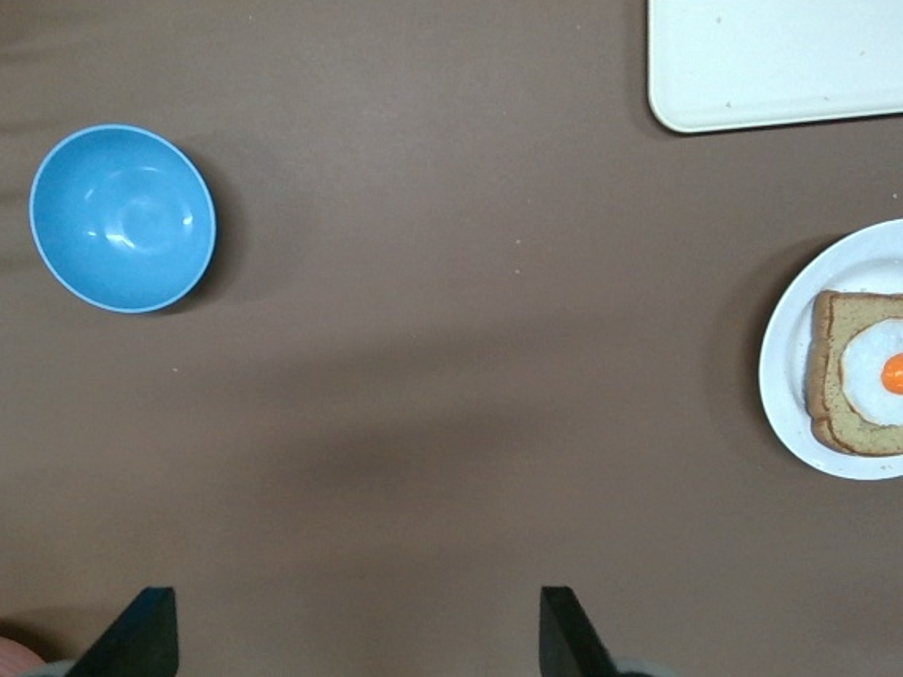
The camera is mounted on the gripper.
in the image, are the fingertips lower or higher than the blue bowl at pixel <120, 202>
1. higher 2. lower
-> 2
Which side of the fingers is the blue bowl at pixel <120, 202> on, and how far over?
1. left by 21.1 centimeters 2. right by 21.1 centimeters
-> 1
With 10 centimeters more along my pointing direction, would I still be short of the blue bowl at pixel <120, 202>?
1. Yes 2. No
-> 1
